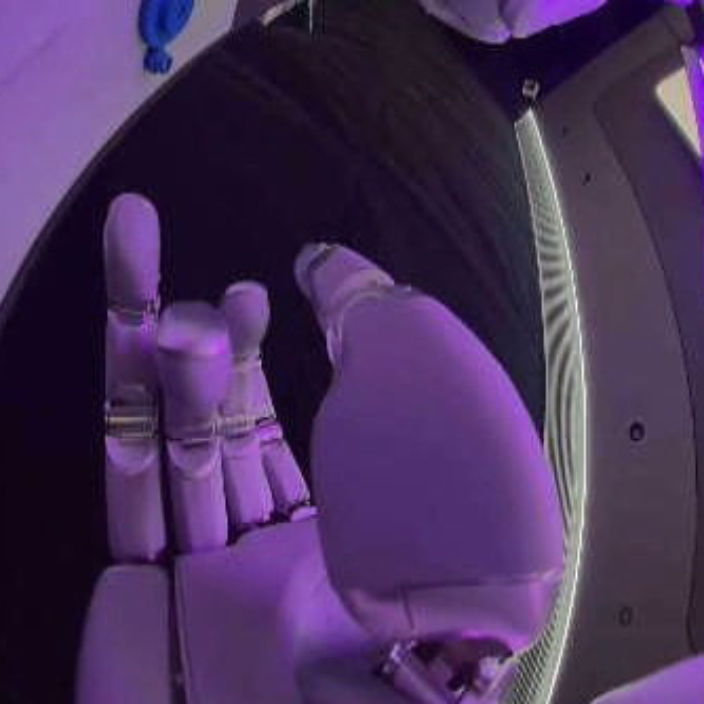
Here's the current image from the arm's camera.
depth reading for the spot at (x=441, y=159): 149 cm
closest between the spot at (x=500, y=116) and the spot at (x=534, y=407): The spot at (x=534, y=407)
the spot at (x=536, y=306) depth: 188 cm
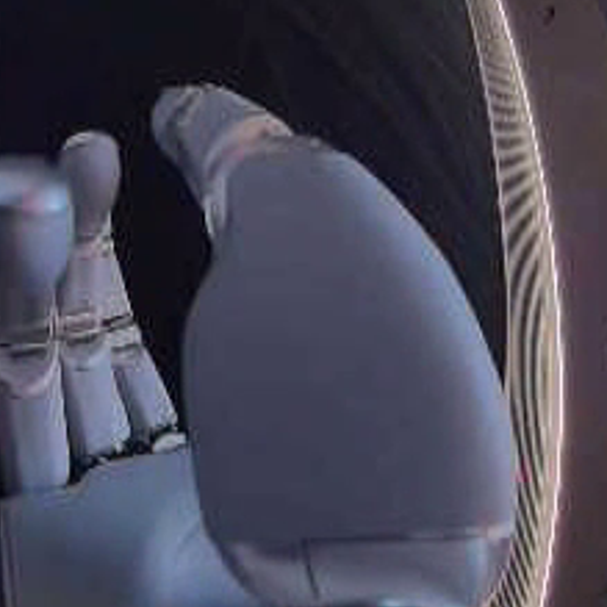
depth reading for the spot at (x=383, y=59): 151 cm
the spot at (x=394, y=62) depth: 157 cm
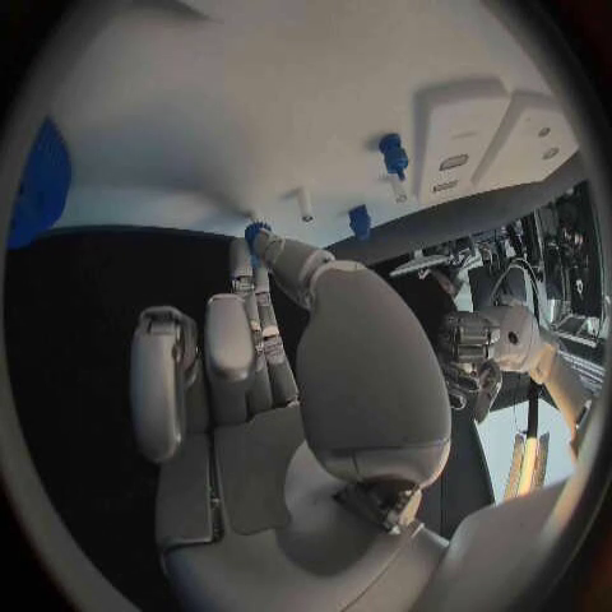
depth reading for the spot at (x=223, y=196): 9 cm
the spot at (x=236, y=217) depth: 12 cm
